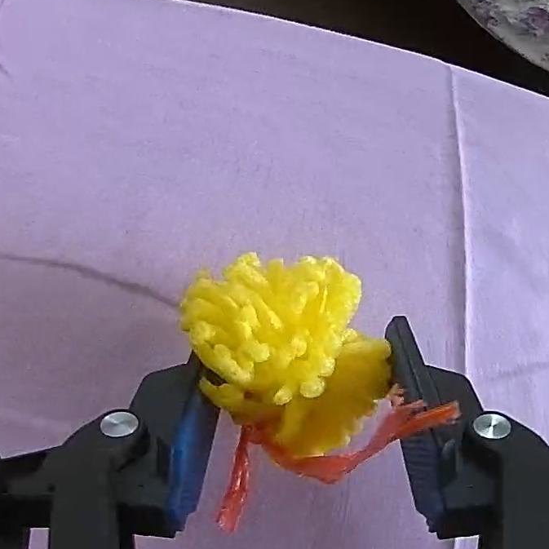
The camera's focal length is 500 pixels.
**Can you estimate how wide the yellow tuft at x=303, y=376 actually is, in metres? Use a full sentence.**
The yellow tuft at x=303, y=376 measures 0.032 metres across.

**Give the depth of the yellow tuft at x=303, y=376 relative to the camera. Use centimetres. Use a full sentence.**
The depth of the yellow tuft at x=303, y=376 is 9.1 centimetres.

